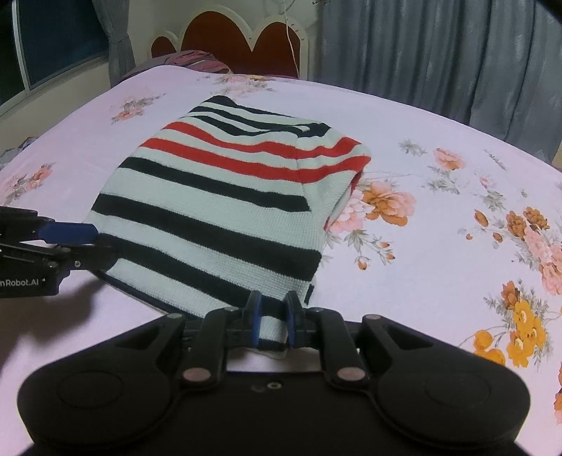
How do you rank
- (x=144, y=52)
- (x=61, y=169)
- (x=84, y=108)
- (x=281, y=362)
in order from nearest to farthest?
(x=281, y=362) → (x=61, y=169) → (x=84, y=108) → (x=144, y=52)

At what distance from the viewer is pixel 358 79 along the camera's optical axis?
1279 mm

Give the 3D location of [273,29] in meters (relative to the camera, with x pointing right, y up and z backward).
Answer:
(-0.010, 1.360, -1.292)

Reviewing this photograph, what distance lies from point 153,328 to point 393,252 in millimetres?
187

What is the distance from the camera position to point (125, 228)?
0.582 feet

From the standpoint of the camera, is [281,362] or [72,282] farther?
[72,282]

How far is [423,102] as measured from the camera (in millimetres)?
1134

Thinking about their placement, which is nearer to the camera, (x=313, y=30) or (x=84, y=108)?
(x=84, y=108)

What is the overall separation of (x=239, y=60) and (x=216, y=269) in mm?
1885

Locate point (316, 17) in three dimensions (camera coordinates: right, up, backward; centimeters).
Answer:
(24.8, 132.9, -112.8)

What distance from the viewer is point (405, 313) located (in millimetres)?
163

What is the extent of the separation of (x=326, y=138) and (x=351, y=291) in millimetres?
167

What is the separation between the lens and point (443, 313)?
160mm

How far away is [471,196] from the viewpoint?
25.4 centimetres

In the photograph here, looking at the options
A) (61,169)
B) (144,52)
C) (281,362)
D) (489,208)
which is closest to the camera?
(281,362)

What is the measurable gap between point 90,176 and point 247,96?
0.323 meters

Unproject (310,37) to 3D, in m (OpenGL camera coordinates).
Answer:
(0.219, 1.233, -1.235)

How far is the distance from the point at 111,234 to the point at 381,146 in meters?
0.338

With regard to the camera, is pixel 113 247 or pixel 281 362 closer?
pixel 281 362

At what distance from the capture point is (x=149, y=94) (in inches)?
20.07

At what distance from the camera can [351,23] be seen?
105.8 centimetres

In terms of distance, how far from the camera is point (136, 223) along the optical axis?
17.9cm

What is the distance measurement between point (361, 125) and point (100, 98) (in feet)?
2.291
